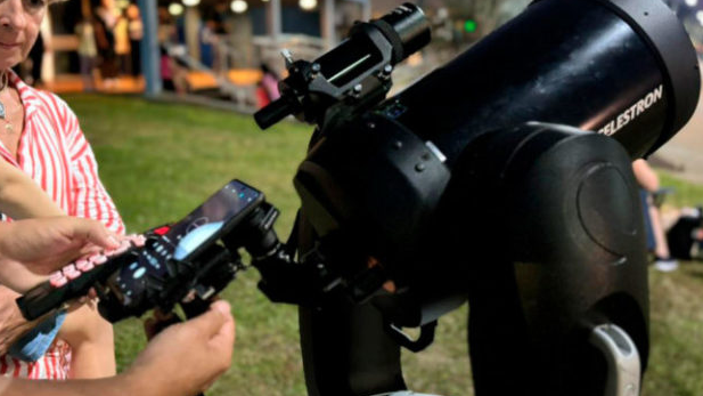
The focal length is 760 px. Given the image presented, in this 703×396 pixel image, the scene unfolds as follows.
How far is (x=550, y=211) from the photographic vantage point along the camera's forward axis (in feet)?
3.88

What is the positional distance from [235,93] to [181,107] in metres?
3.11

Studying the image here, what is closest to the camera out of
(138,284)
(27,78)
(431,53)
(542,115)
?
(138,284)

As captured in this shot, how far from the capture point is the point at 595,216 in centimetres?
120

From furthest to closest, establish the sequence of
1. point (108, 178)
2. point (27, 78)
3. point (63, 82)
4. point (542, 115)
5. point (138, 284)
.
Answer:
point (63, 82) → point (27, 78) → point (108, 178) → point (542, 115) → point (138, 284)

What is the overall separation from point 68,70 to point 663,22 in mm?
22763

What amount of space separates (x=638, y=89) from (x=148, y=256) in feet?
3.37

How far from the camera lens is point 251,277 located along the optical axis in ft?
18.8

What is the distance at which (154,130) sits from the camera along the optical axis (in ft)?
41.2

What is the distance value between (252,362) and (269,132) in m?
9.94

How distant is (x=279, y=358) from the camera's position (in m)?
4.44

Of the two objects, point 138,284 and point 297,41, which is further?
point 297,41

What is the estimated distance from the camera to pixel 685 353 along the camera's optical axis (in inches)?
191

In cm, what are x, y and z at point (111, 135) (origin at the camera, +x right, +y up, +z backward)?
(-376, 98, -1177)

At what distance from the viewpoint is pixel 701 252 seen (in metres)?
7.00

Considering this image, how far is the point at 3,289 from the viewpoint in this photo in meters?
1.74

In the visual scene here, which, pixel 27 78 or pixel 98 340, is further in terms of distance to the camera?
pixel 27 78

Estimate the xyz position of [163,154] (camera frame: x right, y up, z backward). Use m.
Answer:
(-2.66, 0.61, -10.69)

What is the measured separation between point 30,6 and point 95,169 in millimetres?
491

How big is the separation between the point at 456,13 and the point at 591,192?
56201 mm

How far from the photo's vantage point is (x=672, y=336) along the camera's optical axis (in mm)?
5133

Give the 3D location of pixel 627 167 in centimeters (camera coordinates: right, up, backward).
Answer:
(45, 5, -126)

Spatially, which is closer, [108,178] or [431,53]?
[108,178]
